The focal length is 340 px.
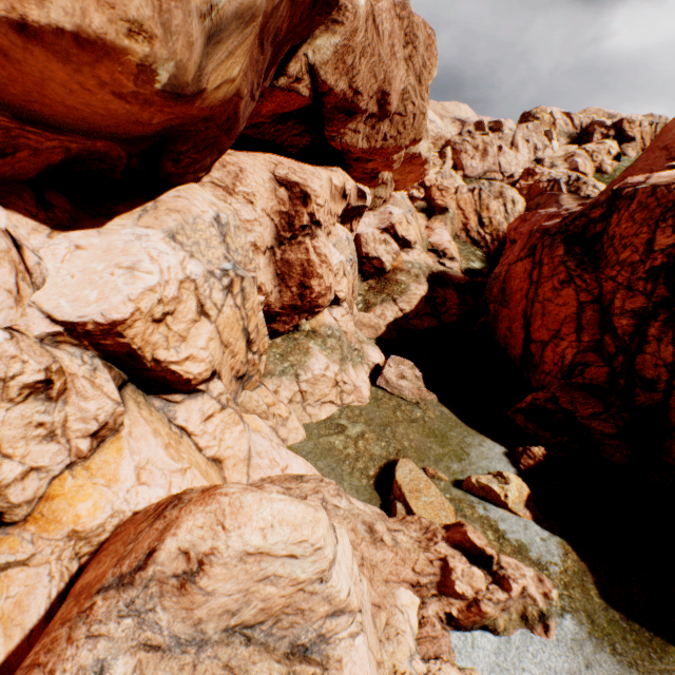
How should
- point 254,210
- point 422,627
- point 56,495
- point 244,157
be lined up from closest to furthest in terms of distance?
point 56,495 < point 422,627 < point 254,210 < point 244,157

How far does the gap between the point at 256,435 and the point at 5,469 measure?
6202 millimetres

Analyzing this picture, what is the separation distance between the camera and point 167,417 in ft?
29.8

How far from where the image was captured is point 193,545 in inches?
201

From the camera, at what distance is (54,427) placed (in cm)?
662

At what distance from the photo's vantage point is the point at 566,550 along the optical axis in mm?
11328

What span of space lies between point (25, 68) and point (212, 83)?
3368 mm

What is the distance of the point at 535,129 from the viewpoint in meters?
57.4

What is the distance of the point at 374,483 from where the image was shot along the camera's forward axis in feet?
44.4

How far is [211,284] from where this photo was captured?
9.33 metres

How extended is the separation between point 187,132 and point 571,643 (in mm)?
17265

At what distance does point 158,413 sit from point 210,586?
5.10 meters

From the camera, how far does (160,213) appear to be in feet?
30.8

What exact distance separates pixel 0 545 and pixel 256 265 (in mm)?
10226

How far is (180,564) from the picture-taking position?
16.5 ft

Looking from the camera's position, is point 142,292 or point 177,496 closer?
point 177,496

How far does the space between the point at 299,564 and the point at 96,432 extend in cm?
511

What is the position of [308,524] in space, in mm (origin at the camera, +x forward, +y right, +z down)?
(5312, -457, 2947)

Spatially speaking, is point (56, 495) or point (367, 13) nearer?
point (56, 495)

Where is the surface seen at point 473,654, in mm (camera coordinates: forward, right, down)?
(8922, 3583, 8378)

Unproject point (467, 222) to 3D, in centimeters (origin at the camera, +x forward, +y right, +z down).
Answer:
(4059, 1567, -1389)

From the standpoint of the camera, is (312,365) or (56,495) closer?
(56,495)

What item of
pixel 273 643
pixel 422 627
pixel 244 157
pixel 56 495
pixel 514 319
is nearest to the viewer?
pixel 273 643
